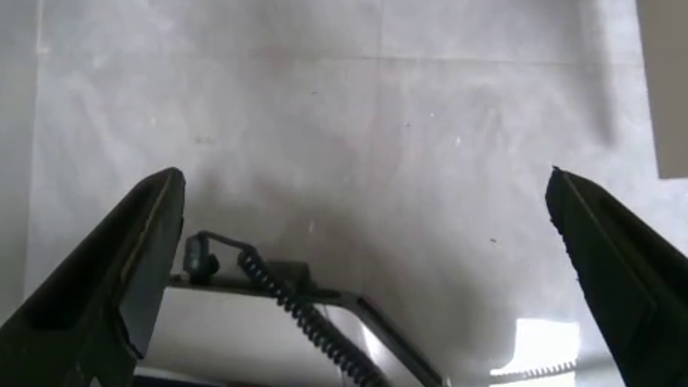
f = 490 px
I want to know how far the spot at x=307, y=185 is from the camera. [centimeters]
roughly 69.3 cm

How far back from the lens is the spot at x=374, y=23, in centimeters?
roughly 68.6 cm

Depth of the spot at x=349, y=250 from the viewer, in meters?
roughly 0.684 m

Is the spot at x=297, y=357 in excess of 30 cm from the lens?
yes

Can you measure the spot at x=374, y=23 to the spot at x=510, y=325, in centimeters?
roughly 45.4 cm

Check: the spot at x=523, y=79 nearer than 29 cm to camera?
no

